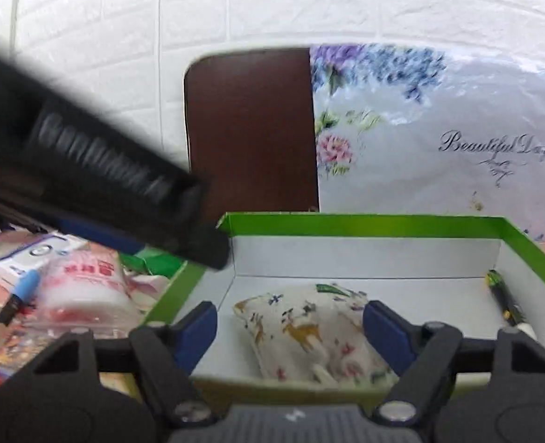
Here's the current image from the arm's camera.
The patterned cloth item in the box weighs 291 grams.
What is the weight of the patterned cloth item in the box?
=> 291 grams
The small cloth pouch seen at (309, 334) — depth? Report lengths in cm.
=> 17.8
please estimate depth for the spot seen at (463, 149)
Report lengths in cm.
=> 37.3
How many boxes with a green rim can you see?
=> There is one box with a green rim.
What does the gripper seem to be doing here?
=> It seems to be picking up or placing a small patterned cloth item in a box.
How much farther than the pink-printed plastic pack seen at (83, 284) is the green-rimmed box seen at (379, 227) from the camera? Report lengths in cm.
=> 4.1
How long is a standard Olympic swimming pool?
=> 50 metres
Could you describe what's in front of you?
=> A white box with a green rim holds a small patterned cloth item and a pen-like object, with black gripper parts in the foreground. To the left is a clutter of packets and other small items. Behind the box are a dark brown panel, a flower-printed sheet and a white brick-patterned wall.
